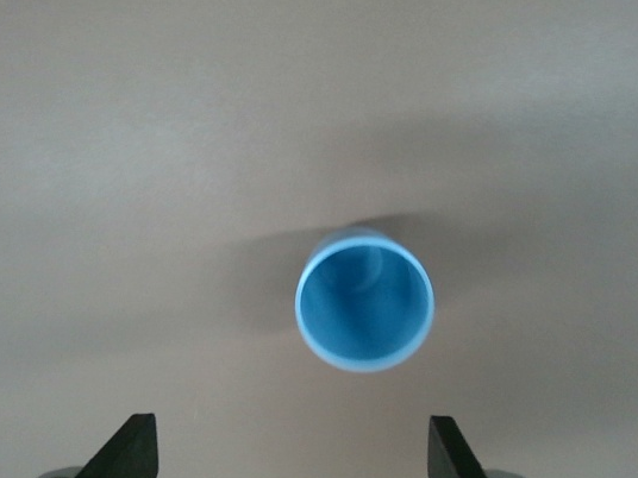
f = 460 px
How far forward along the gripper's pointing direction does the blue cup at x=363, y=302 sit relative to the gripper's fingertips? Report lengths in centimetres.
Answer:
18.5
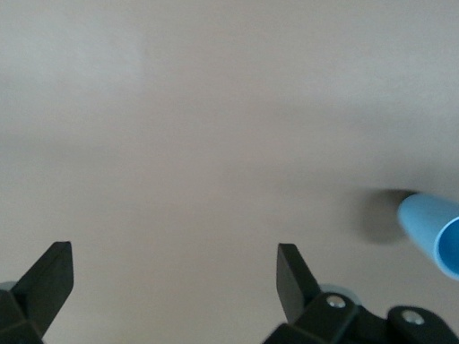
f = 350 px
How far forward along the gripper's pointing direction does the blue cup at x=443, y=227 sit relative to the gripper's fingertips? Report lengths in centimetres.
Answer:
20.3
